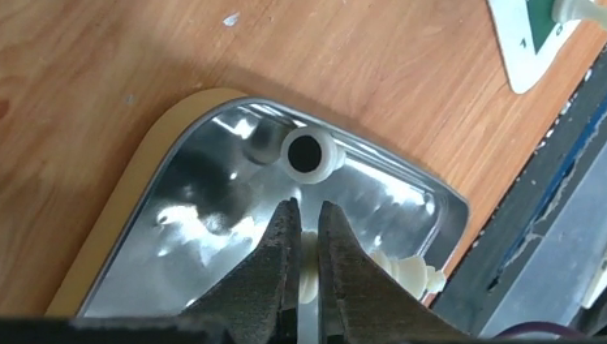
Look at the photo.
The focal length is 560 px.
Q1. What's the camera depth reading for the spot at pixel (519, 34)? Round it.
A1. 23 centimeters

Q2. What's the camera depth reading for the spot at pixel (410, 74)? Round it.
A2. 19 centimeters

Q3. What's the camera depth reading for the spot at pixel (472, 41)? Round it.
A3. 21 centimeters

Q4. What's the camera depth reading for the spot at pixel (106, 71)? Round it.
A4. 11 centimeters

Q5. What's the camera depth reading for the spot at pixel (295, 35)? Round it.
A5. 14 centimeters

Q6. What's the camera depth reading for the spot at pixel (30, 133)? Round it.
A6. 11 centimeters

